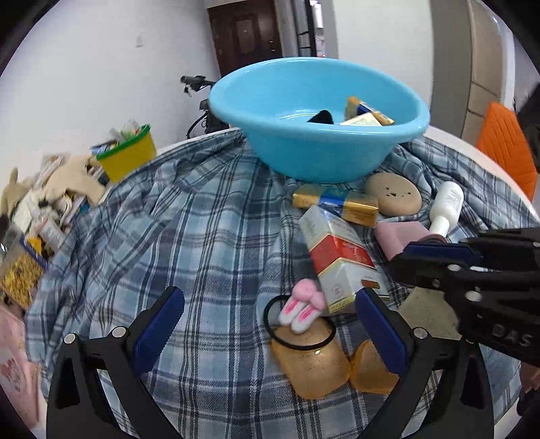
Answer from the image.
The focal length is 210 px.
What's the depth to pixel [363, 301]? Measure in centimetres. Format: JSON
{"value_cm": 9.7}
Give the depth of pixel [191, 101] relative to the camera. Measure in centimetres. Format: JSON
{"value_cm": 163.8}
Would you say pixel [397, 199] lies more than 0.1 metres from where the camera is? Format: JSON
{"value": true}
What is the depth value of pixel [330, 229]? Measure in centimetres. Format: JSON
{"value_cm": 15.2}
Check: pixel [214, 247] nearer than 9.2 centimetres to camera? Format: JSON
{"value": false}
